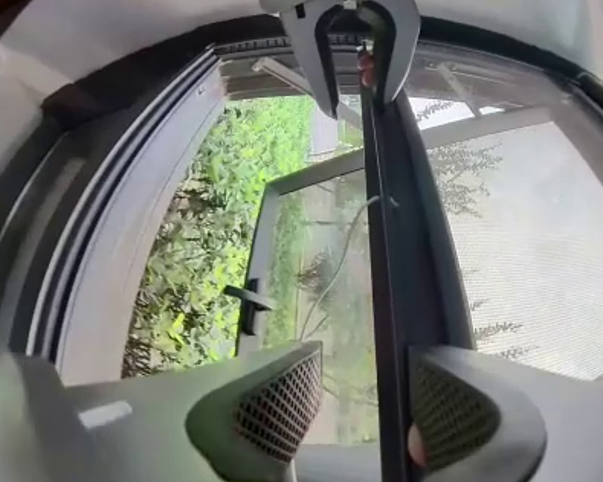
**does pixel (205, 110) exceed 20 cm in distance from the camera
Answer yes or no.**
Yes

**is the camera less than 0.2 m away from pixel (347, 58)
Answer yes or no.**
No

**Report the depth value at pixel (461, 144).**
39.3 cm

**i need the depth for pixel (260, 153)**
81.8 cm

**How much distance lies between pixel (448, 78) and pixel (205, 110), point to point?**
45.2 cm

